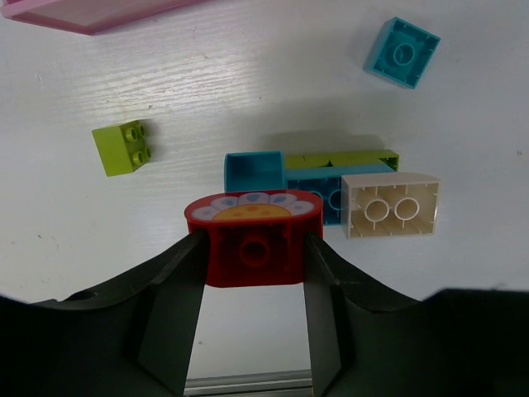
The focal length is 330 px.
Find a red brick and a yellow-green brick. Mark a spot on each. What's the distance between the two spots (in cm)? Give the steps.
Red brick: at (253, 240), depth ≈ 13.5 cm
Yellow-green brick: at (124, 147), depth ≈ 21.1 cm
Difference in the image plane ≈ 10.1 cm
Depth difference = 21.1 - 13.5 = 7.6 cm
Distance = sqrt(difference in the image plane^2 + depth difference^2) = sqrt(10.1^2 + 7.6^2) = 12.6 cm
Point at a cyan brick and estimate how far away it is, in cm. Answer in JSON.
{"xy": [402, 52], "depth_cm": 19.9}
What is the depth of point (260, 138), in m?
0.238
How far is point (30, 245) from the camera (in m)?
0.272
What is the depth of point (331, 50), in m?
0.216
